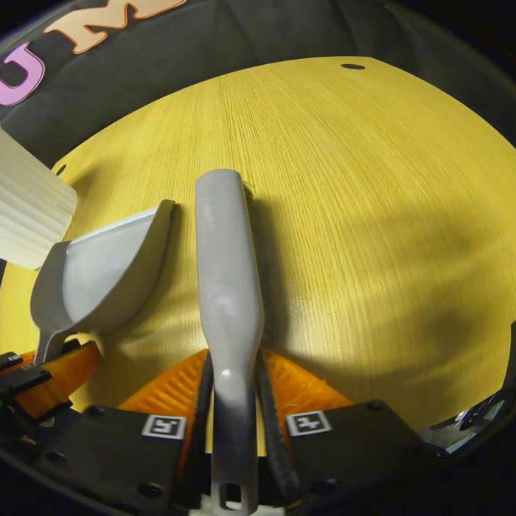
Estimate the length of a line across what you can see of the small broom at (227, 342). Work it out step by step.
True span: about 2.7 cm
Edges: (207, 344), (260, 341)
Apparent span = sqrt((260 - 207)^2 + (344 - 341)^2) = 53 px
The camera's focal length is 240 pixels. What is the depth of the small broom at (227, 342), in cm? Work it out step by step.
Depth = focal length * true span / apparent span = 240 * 2.7 / 53 = 12.2 cm
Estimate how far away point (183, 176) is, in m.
0.246
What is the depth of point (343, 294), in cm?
14.6
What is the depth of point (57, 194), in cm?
27.3
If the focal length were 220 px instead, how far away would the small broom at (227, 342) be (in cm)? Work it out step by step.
Depth = focal length * true span / apparent span = 220 * 2.7 / 53 = 11.2 cm
